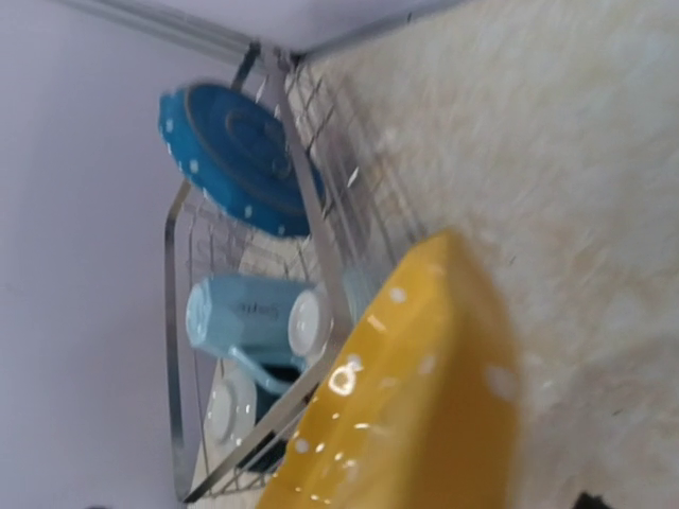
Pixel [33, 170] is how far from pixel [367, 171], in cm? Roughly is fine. I'd say 45 centimeters.
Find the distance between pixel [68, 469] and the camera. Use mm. Approximately 706 millimeters.
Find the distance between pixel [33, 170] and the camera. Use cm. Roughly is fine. I'd say 65 centimeters.
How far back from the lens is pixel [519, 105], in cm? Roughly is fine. It's 37 centimeters away.
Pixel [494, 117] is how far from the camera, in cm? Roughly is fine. I'd say 39 centimeters.
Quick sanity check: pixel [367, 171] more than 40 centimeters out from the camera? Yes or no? yes
